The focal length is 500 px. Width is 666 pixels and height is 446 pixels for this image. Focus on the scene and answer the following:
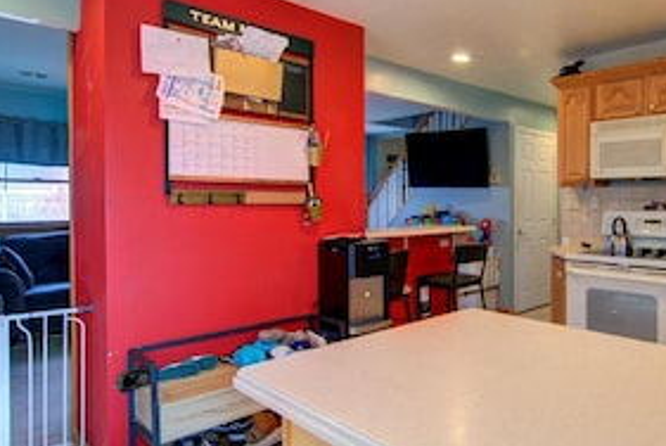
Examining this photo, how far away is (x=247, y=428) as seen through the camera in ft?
9.23

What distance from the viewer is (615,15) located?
106 inches

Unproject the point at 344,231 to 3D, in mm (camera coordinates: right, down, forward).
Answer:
(153, 48, 3257)

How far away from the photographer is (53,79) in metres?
5.96

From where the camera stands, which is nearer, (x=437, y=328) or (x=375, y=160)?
(x=437, y=328)

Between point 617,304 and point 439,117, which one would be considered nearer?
point 617,304

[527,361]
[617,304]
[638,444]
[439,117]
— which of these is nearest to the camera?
[638,444]

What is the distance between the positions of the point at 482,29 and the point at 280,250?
6.21 ft

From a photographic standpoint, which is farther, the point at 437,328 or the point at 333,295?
the point at 333,295

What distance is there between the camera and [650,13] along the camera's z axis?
2.59 m

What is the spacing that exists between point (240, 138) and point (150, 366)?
1.14 meters

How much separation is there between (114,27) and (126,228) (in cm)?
88

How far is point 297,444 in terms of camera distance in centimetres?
114

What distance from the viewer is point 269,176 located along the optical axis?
2.92m

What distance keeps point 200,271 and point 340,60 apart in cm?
146

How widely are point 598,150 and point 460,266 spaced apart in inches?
65.6

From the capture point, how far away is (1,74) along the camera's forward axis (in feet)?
19.2

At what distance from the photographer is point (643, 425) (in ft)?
2.33

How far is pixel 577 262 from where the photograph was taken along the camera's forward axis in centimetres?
297

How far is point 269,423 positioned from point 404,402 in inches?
78.5

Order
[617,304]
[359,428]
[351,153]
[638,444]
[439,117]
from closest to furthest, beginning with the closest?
[638,444] → [359,428] → [617,304] → [351,153] → [439,117]

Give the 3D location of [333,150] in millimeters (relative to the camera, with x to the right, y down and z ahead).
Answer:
(78, -439, 3166)

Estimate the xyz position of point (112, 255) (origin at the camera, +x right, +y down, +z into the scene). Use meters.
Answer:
(-0.86, 0.13, 2.62)
